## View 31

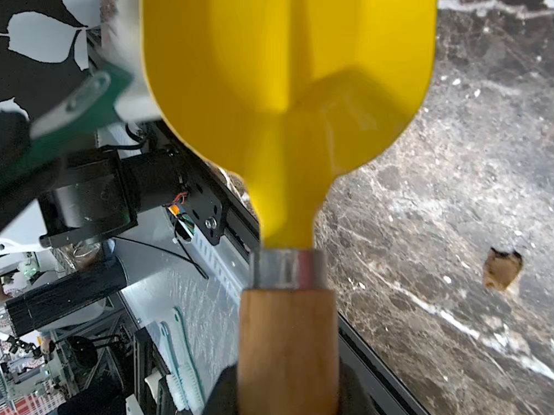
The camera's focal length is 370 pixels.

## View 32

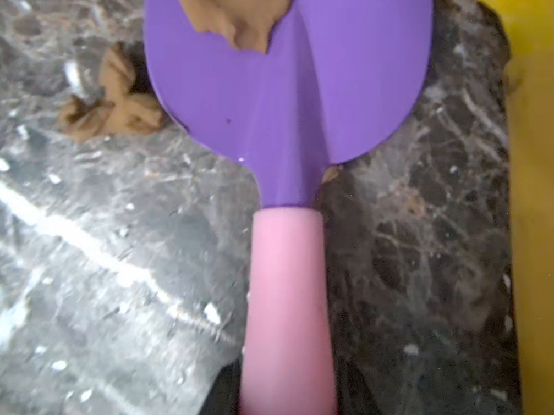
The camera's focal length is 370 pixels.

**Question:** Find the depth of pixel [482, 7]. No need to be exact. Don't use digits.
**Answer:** Ten centimetres.

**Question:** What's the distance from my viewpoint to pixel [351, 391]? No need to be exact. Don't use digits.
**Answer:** Eight centimetres.

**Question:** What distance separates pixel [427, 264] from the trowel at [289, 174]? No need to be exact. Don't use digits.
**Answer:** Five centimetres.

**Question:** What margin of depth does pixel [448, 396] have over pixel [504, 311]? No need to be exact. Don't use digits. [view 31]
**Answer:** Five centimetres.

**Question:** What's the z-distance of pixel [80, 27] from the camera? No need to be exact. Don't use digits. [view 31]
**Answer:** Fifty-seven centimetres.

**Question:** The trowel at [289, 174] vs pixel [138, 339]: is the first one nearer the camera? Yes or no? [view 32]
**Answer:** Yes.

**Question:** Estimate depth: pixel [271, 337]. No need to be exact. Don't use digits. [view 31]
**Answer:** Eight centimetres.

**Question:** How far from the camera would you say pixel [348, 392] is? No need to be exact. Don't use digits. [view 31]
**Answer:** Eight centimetres.

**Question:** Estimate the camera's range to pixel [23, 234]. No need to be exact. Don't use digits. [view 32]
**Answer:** Eleven centimetres.

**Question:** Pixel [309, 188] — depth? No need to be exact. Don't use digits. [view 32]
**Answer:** Nine centimetres.

